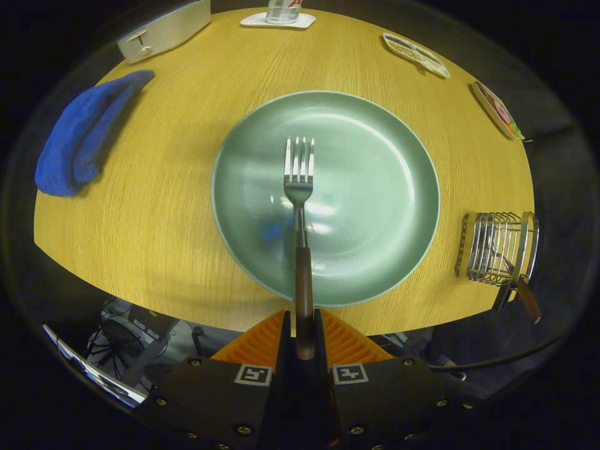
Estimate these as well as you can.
1. The fork at (300, 187) — depth? Roughly is fine. Tell me briefly.
The depth is 16 cm.
2. Please report the distance between the lens and the green plate at (394, 150). Roughly is fine. Tell me briefly.
18 cm.
3. Which of the spot at pixel (411, 309) and the spot at pixel (158, 282) is the camera farther from? Tell me briefly.
It's the spot at pixel (411, 309).
4. What is the direct line distance between the fork at (300, 187) and the green plate at (394, 150)? Roughly is fine. Tell me briefly.
It's about 11 cm.
5. For the spot at pixel (415, 214) and the spot at pixel (346, 304), whose distance to the camera is larger? Tell me briefly.
The spot at pixel (415, 214), it's more distant.
6. From the camera, how far is the wooden table at (169, 206)? Roughly is fine. Tell me briefly.
Depth: 17 cm.
7. Is the spot at pixel (212, 223) in excess of 8 cm from the lens? Yes or no?
Yes.
8. What's the range from the camera to the spot at pixel (142, 232)? Roughly is fine. Tell me briefly.
16 cm from the camera.
